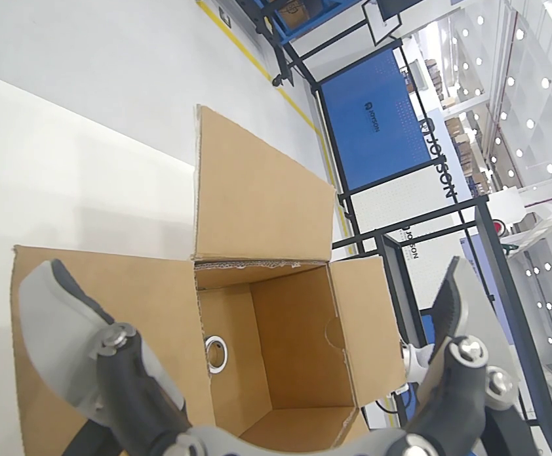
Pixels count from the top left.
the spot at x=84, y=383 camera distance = 3 inches.
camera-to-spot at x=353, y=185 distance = 135 inches.
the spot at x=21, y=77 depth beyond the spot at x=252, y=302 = 16 inches.
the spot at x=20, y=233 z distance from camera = 12 inches.
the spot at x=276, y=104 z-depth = 107 inches.
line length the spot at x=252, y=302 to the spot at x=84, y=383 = 19 inches.
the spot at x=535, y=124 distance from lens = 164 inches.
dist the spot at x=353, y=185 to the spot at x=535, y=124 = 122 inches.
